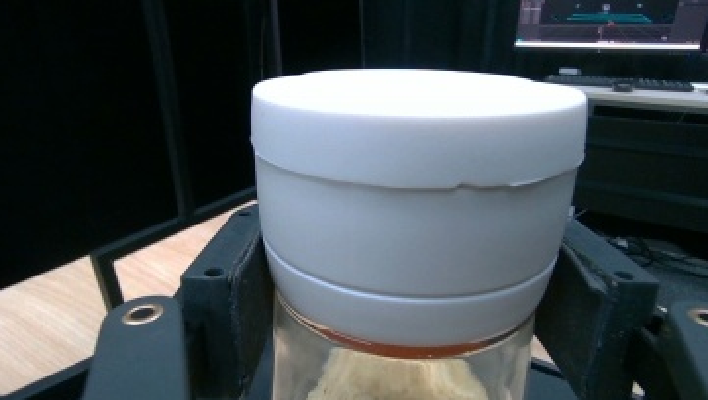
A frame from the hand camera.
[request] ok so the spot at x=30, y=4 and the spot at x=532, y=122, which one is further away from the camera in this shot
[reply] the spot at x=30, y=4
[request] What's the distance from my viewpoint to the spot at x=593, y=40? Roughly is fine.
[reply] 174 centimetres
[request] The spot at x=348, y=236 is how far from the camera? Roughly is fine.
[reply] 6 centimetres
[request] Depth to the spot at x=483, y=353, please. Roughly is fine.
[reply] 7 centimetres
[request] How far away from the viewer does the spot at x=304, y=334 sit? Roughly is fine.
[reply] 7 centimetres
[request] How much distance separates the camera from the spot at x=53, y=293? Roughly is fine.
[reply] 44 centimetres
